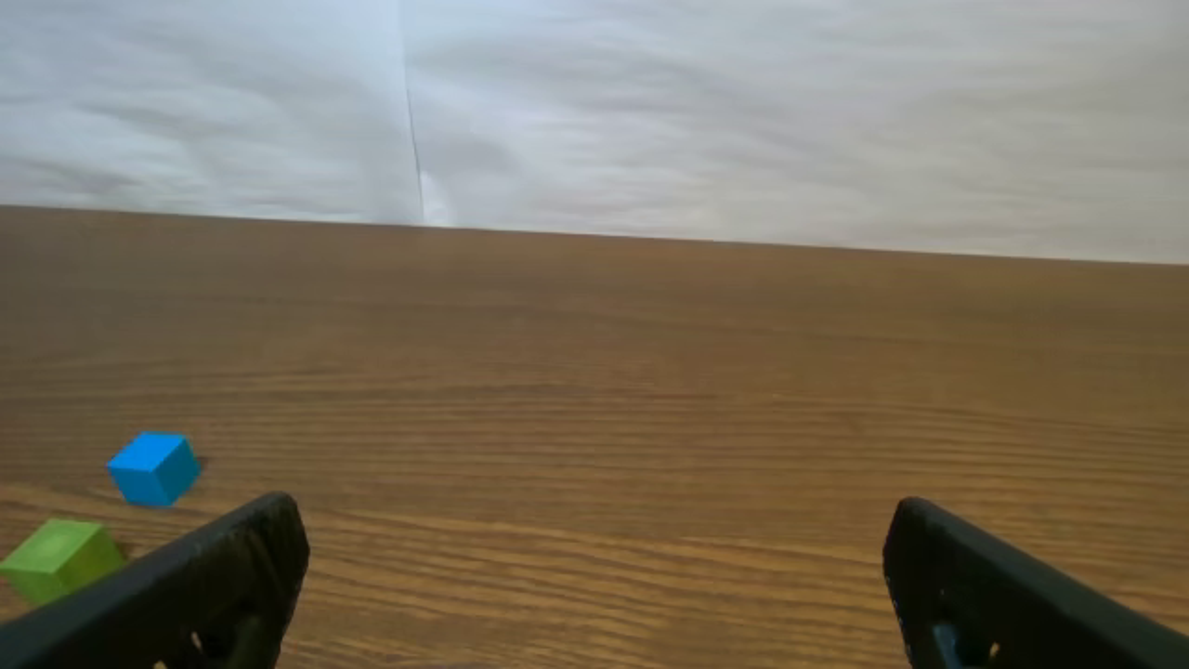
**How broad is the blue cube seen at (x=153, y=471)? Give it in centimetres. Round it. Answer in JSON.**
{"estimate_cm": 4}

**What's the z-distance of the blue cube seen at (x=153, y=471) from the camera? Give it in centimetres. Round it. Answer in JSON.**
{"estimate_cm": 31}

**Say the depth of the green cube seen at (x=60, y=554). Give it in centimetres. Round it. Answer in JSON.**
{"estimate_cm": 26}

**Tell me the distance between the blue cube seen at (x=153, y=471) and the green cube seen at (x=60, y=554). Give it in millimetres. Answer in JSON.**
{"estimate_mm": 54}

